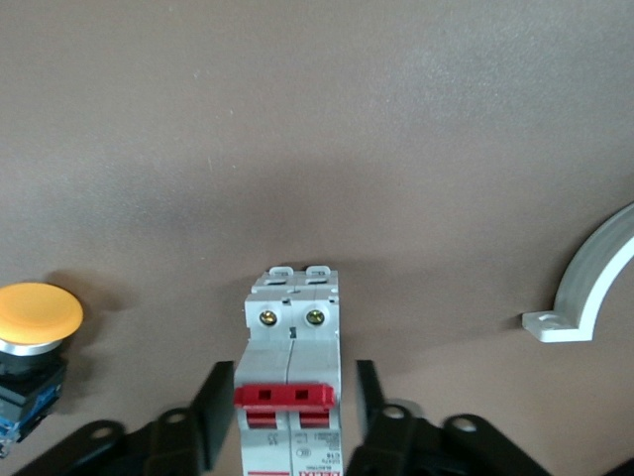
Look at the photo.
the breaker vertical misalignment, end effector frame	up 2.1 centimeters
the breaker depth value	13.0 centimeters
